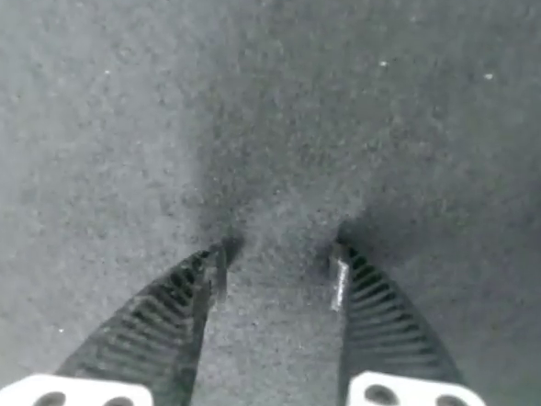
In this image, the depth of the point at (x=255, y=19) is roughly ten centimetres.
Looking at the point at (x=397, y=398) and the point at (x=527, y=102), the camera sits closer to the point at (x=397, y=398).
Looking through the camera, the point at (x=428, y=175) is about eleven centimetres away.
The straight-line distance between the point at (x=255, y=19) and the point at (x=527, y=102) is seven centimetres.
The point at (x=357, y=231) is at a depth of twelve centimetres.
Looking through the camera, the point at (x=416, y=291) is about thirteen centimetres away.
